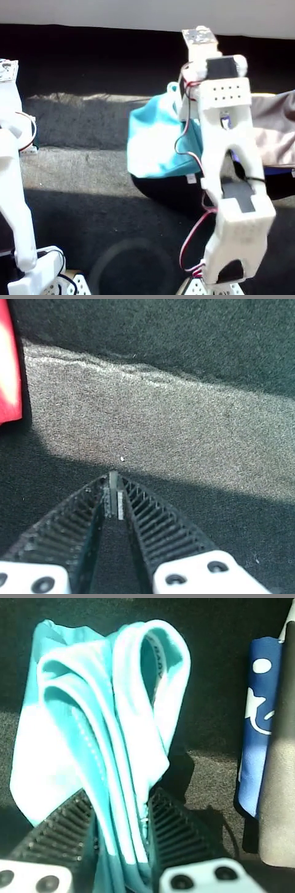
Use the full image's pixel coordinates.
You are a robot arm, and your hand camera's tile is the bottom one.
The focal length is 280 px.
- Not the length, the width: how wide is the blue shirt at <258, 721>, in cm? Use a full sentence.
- Side to side, the width of the blue shirt at <258, 721> is about 2.0 cm.
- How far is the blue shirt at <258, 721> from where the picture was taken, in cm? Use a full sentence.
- Relative to the camera, the blue shirt at <258, 721> sits at a depth of 19.6 cm.
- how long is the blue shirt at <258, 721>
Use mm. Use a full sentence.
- At full length, the blue shirt at <258, 721> measures close to 126 mm.
